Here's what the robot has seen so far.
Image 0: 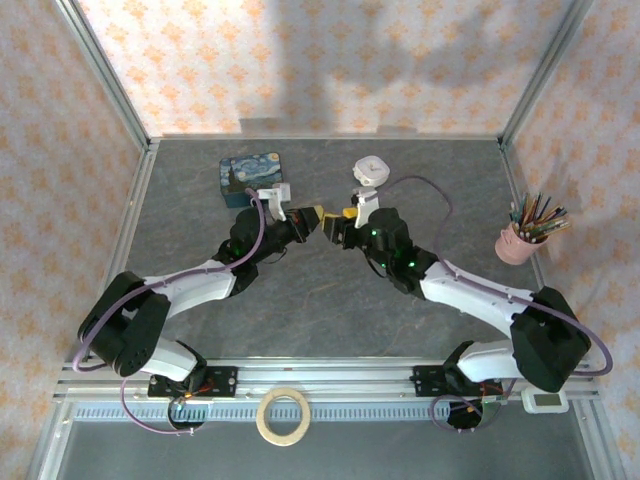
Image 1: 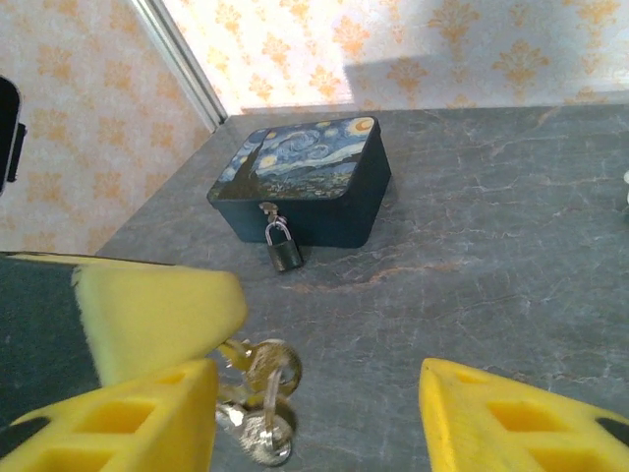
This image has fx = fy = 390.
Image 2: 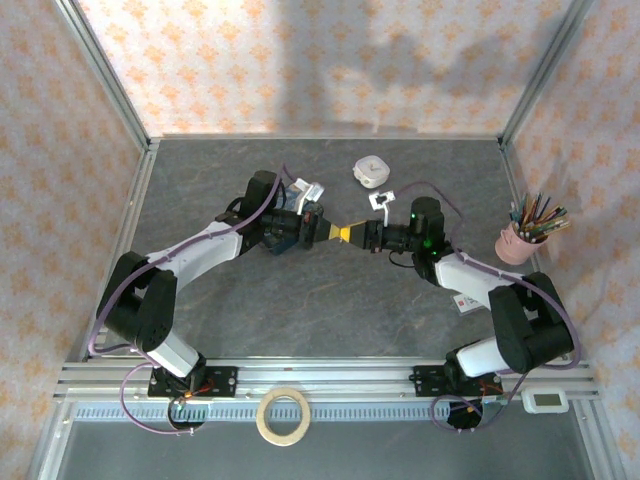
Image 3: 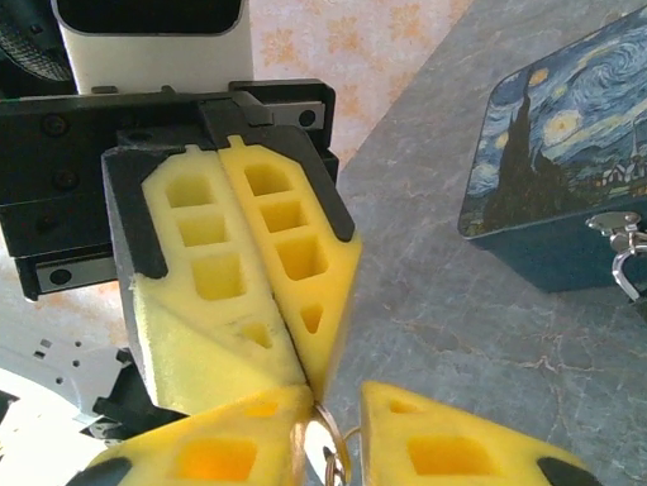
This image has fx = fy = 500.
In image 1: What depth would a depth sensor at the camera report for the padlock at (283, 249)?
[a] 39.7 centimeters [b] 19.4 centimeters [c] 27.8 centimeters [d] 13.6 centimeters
[a] 39.7 centimeters

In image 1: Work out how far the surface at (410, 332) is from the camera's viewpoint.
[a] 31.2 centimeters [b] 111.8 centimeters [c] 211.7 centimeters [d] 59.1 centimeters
[a] 31.2 centimeters

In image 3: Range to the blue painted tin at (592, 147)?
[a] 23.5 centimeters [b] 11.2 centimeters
[a] 23.5 centimeters

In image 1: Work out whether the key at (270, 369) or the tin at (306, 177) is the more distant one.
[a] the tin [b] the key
[a] the tin

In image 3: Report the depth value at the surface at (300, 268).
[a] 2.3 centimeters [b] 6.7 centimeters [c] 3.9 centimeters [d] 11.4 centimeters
[d] 11.4 centimeters

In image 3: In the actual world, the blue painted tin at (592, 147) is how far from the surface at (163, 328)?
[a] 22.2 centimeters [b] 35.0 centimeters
[a] 22.2 centimeters

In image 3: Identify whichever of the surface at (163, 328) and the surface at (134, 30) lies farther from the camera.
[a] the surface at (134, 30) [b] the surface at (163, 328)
[a] the surface at (134, 30)

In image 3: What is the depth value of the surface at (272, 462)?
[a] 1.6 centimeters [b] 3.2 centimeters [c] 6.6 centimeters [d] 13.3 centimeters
[c] 6.6 centimeters

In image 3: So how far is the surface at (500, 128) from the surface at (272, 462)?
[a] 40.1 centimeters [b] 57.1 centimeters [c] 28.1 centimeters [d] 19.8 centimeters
[c] 28.1 centimeters

